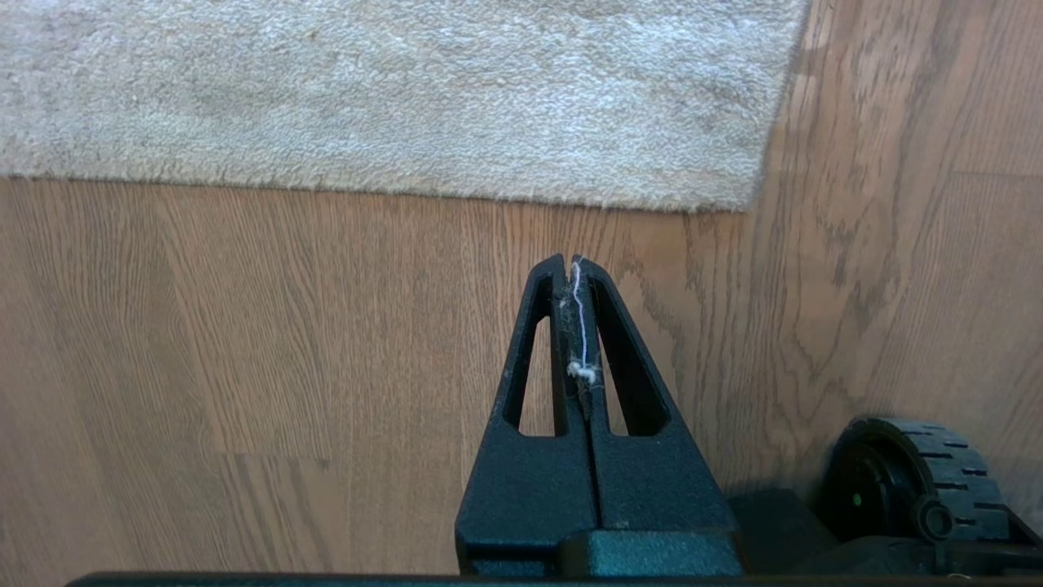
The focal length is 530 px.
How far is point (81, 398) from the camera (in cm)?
54.0
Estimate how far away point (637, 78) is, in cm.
37.6
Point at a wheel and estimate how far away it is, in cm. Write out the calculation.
Location: (907, 483)
Edge pixels: (824, 479), (993, 480)
Size in the image = sqrt((993 - 824)**2 + (480 - 479)**2) = 169 px
Actual size ~ 14.1 cm
Distance = focal length * actual size / size in the image = 530 * 14.1 / 169 = 44.2 cm
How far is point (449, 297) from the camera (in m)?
0.467
